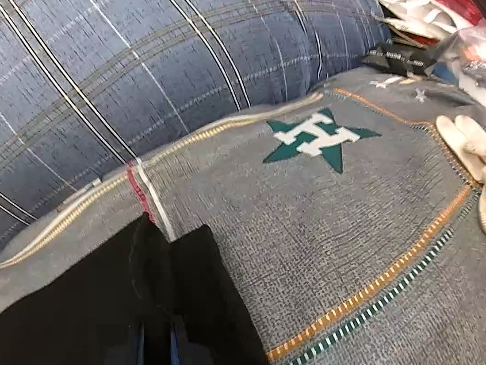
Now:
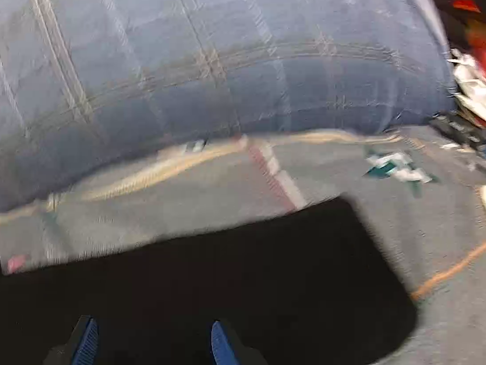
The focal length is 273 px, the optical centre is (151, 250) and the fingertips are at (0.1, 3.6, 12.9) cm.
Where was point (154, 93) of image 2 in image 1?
[35, 144]
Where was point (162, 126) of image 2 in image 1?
[55, 173]
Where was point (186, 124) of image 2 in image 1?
[75, 163]
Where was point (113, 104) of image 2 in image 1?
[6, 167]
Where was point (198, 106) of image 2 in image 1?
[79, 142]
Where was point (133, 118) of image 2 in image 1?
[28, 173]
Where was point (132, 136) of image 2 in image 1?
[34, 190]
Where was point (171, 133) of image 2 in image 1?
[66, 177]
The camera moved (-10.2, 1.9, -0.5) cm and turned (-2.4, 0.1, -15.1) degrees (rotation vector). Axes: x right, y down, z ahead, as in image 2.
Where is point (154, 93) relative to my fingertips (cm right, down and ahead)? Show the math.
Same point in image 1: (35, 144)
Lens distortion: too large to triangulate
Estimated depth ≈ 27.8 cm
Right of the camera ≈ 0.3 cm
Down from the camera ≈ -18.1 cm
From the fingertips = (right, down, depth) - fingertips = (0.3, -18.1, 27.8) - (0.1, 3.6, 12.9) = (0.2, -21.7, 14.9) cm
Between the fingers? no
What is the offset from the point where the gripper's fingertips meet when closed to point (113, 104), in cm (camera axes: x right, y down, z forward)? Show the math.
Same point in image 1: (6, 167)
Lens distortion: too large to triangulate
Estimated depth ≈ 28.7 cm
Right of the camera ≈ -4.5 cm
Down from the camera ≈ -17.2 cm
From the fingertips = (right, down, depth) - fingertips = (-4.5, -17.2, 28.7) - (0.1, 3.6, 12.9) = (-4.6, -20.8, 15.8) cm
Between the fingers? no
